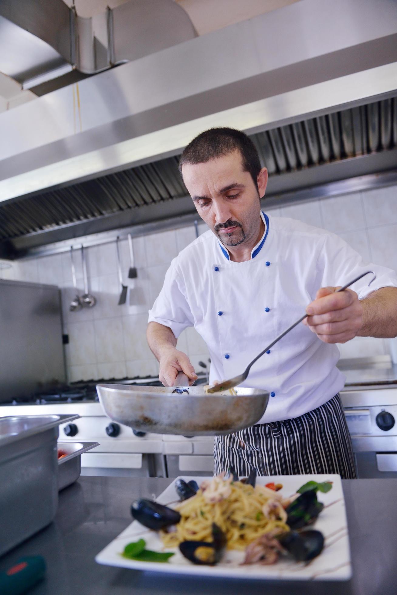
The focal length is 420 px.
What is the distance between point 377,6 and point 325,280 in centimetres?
112

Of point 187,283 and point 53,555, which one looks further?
point 187,283

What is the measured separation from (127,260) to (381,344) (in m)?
1.84

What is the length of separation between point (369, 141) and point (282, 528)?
215 cm

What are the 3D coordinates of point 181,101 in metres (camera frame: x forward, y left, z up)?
(1.92, 0.08, 0.90)

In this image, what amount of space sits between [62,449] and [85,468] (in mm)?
1259

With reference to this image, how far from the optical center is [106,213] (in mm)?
3012

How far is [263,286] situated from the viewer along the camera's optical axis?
1409mm

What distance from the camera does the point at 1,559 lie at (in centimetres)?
74

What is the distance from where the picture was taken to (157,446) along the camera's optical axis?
2053mm

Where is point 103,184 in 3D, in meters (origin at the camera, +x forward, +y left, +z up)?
(2.78, 0.63, 0.76)

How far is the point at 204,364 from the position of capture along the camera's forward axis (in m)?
2.68

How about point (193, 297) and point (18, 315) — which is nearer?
point (193, 297)

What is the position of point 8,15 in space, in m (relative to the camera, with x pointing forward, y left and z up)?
(1.86, 0.85, 1.26)

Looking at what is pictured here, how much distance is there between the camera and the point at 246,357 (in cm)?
138

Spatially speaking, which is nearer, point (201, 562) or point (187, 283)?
point (201, 562)

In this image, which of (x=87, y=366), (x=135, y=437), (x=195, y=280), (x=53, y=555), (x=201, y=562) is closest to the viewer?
(x=201, y=562)

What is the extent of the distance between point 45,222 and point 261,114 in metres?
1.96

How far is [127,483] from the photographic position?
1071mm

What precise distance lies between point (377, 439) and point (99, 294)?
2211 millimetres

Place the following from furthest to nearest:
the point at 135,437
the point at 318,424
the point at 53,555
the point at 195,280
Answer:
1. the point at 135,437
2. the point at 195,280
3. the point at 318,424
4. the point at 53,555

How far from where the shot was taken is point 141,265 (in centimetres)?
309

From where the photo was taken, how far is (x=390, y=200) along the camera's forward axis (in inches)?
96.7
